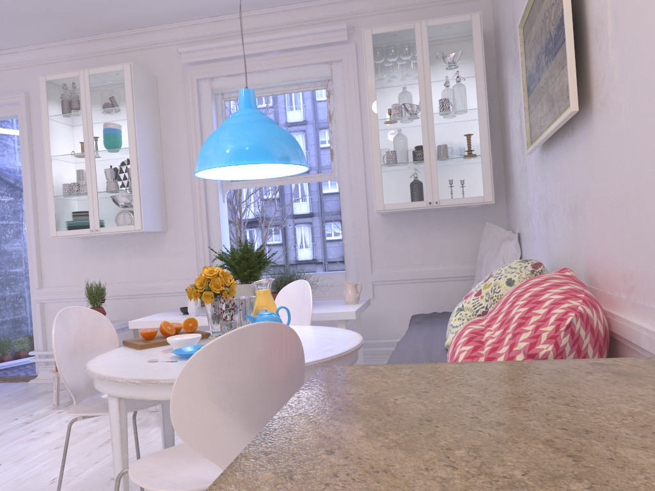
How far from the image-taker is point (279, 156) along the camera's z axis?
8.42ft

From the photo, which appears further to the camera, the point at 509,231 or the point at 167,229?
the point at 167,229

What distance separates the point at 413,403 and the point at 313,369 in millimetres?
1386

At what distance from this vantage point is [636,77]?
1.39 m

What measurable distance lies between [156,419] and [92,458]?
0.66 meters

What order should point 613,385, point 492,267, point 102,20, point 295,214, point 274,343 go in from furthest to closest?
point 295,214, point 102,20, point 492,267, point 274,343, point 613,385

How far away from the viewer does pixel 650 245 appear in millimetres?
1378

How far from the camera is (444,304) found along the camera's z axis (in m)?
4.33

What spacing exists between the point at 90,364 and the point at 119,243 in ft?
9.22

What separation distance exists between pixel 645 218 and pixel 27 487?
9.13ft

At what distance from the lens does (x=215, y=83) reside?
4.70 m

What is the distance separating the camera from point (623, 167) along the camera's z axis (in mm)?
1530

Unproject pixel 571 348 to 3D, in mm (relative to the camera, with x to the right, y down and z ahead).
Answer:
(671, 282, 1560)

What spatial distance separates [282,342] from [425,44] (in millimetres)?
3011

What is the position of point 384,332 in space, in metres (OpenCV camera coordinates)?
(0.44, 0.68, 4.42)

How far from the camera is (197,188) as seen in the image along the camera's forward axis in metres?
4.70

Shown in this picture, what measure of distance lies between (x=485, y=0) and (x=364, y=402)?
4.24 metres

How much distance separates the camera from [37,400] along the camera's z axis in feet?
14.2

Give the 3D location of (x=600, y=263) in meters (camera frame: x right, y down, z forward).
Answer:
(0.88, 0.06, 1.82)

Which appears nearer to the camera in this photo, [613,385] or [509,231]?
[613,385]

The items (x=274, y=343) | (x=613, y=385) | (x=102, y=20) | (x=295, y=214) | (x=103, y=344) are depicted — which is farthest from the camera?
(x=295, y=214)

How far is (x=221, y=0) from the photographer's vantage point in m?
4.29

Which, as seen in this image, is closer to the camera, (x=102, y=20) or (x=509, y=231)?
(x=509, y=231)
